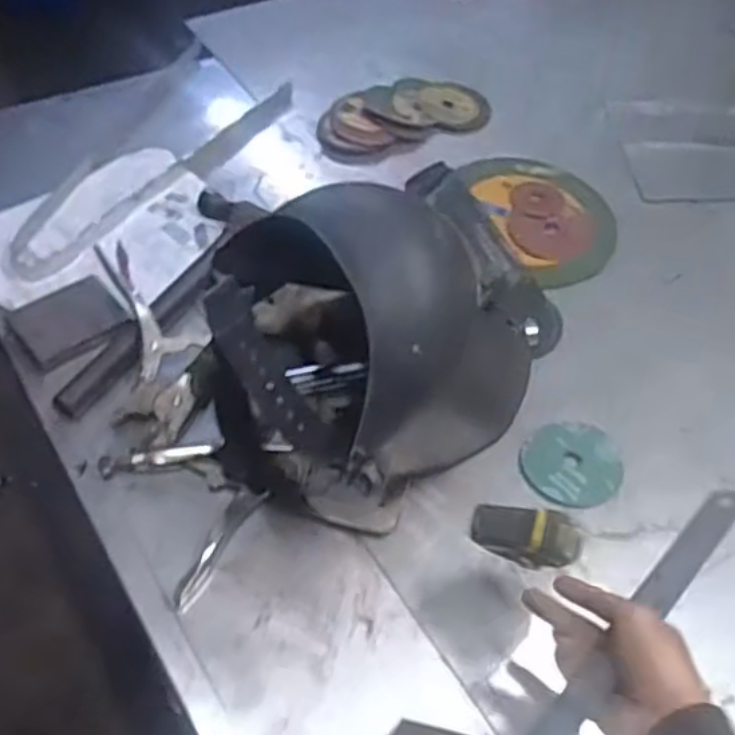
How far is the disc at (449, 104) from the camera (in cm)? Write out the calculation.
Opposite edges: (417, 96), (491, 116)
True span ≈ 9.5 cm
Span in pixels = √((491 − 417)² + (116 − 96)²) = 77 px
Focal length ≈ 850 px
Depth = focal length × true span / span in pixels = 850 × 9.5 / 77 = 104.9 cm
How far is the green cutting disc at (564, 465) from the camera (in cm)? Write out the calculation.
Opposite edges: (518, 465), (624, 465)
True span ≈ 9.8 cm
Span in pixels = 624 − 518 = 106 px
Depth = focal length × true span / span in pixels = 850 × 9.8 / 106 = 78.6 cm
